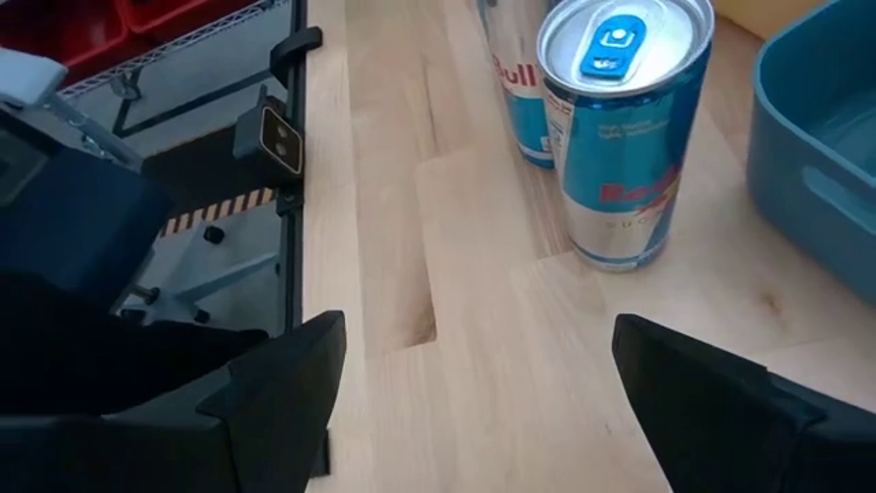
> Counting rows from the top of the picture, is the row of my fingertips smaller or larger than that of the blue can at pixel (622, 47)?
The row number is larger for the fingertips.
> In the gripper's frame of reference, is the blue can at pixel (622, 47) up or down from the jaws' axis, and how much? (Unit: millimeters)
Move 67mm up.
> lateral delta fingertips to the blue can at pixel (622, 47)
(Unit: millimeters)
47mm right, approximately.
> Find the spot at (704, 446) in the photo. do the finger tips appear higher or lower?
In the photo, the finger tips appear higher than the spot at (704, 446).
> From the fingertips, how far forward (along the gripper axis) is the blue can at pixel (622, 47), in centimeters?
The blue can at pixel (622, 47): 5.6cm.
